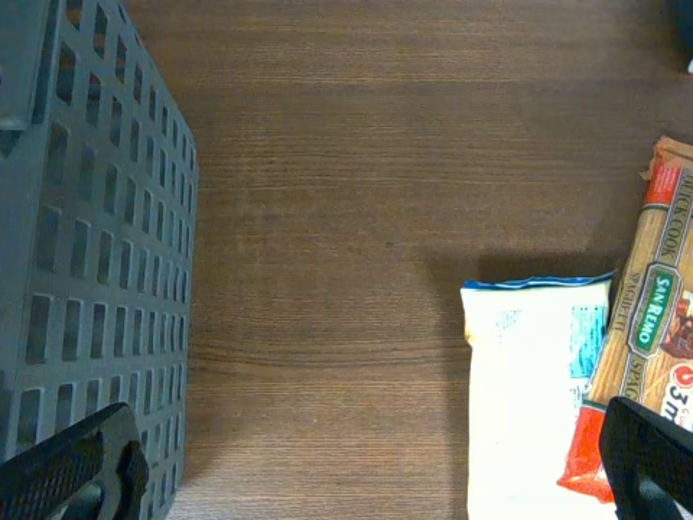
Of the surface at [240, 389] and the surface at [172, 224], the one sitting further away is the surface at [240, 389].
Of the surface at [147, 286] and the surface at [553, 397], the one sitting further away is the surface at [553, 397].
Of the surface at [121, 280] and the surface at [495, 44], the one sitting further away is the surface at [495, 44].
